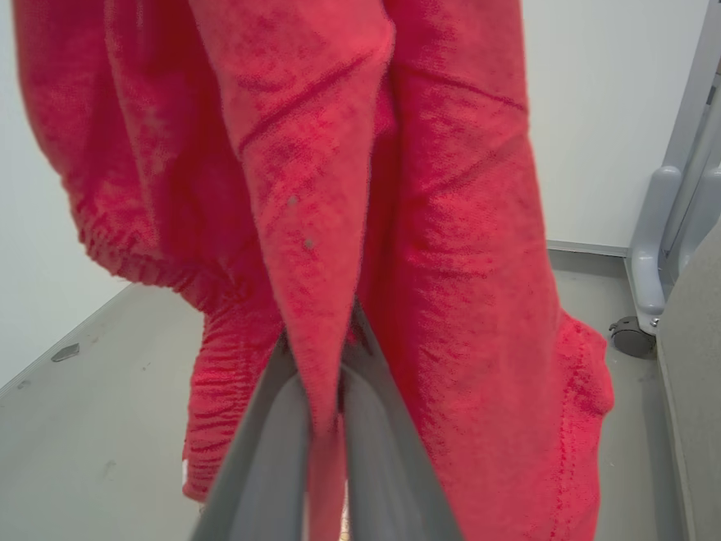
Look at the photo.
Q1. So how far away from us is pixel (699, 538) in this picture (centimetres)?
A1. 35.9 cm

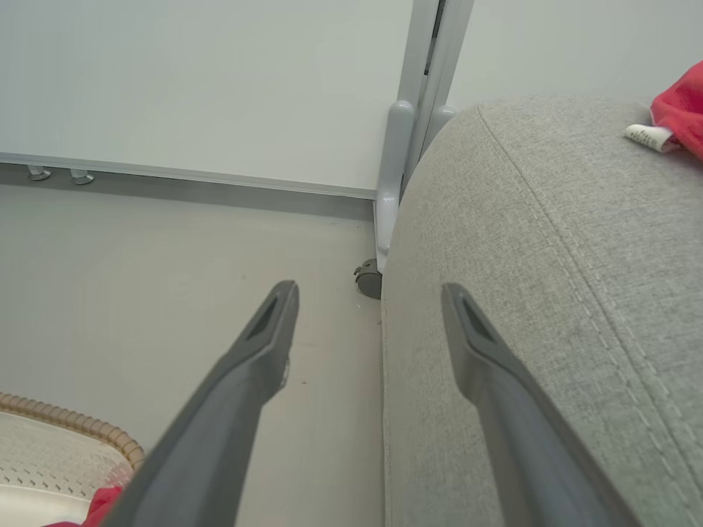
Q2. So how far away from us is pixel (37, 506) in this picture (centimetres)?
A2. 31.5 cm

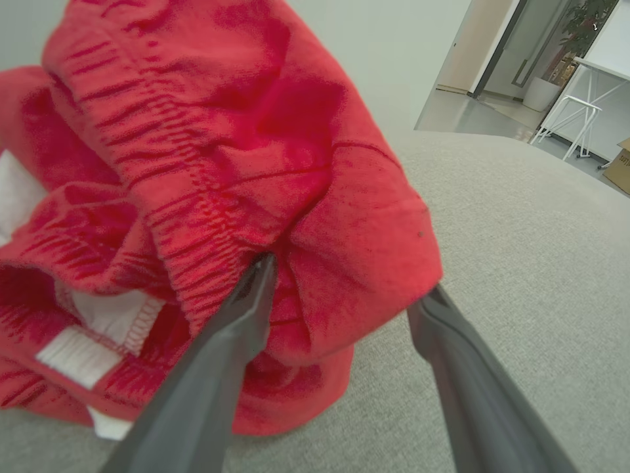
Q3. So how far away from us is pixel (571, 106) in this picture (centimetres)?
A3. 261.8 cm

